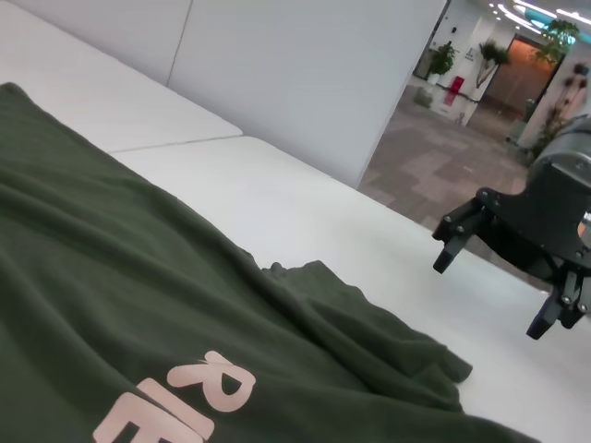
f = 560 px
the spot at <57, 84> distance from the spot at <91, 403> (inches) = 23.5
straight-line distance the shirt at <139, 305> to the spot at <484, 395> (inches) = 11.9
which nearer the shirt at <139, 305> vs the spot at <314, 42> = shirt at <139, 305>
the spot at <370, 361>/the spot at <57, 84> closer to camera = spot at <370, 361>
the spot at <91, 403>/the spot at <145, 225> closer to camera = spot at <91, 403>
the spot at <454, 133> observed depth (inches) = 259.9
